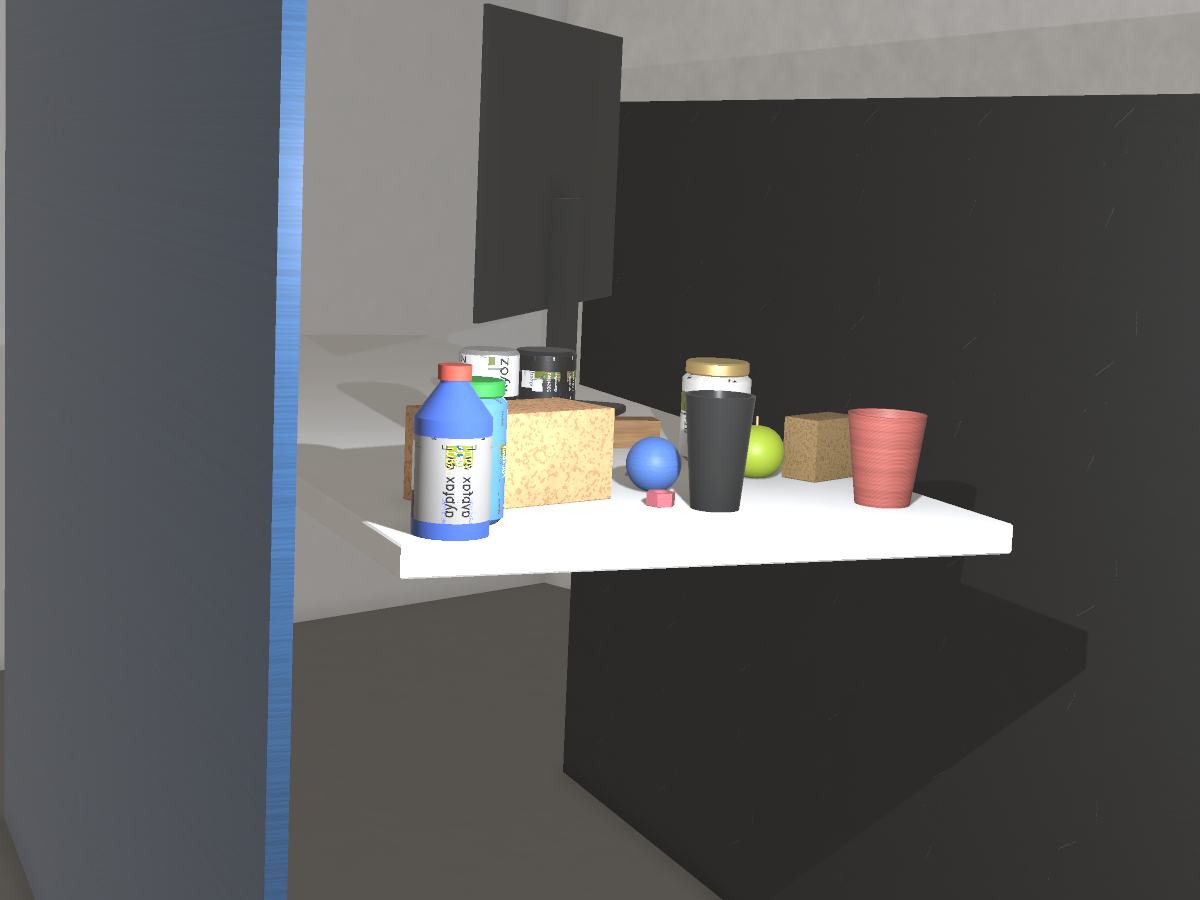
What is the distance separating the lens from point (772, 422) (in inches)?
122.52

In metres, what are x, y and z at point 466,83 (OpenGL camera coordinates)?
(-0.341, 0.935, -5.216)

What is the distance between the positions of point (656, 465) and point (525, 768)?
200.0cm

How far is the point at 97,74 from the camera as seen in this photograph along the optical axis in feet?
8.163

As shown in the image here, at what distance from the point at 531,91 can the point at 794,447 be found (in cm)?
58.3

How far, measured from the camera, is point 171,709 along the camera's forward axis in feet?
6.934

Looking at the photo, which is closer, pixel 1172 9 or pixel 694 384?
pixel 694 384

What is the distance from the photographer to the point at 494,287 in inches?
94.16

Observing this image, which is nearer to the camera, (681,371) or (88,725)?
(88,725)

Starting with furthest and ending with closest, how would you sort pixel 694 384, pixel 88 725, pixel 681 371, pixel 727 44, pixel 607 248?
pixel 727 44 → pixel 681 371 → pixel 607 248 → pixel 88 725 → pixel 694 384

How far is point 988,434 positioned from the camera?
8.434 ft

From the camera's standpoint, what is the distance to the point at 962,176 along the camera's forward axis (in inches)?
103.00

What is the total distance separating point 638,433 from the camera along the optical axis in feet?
7.825

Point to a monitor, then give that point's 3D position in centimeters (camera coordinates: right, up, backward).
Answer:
[546, 170], at (-6.7, 34.9, -255.4)

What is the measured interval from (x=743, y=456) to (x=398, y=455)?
45.3cm

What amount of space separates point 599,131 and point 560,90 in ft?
0.649

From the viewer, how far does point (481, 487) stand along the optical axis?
1.788 metres

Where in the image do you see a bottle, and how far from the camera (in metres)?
(452, 460), 1.770 metres

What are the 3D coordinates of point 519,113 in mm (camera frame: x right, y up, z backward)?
(-96, 400, -2430)
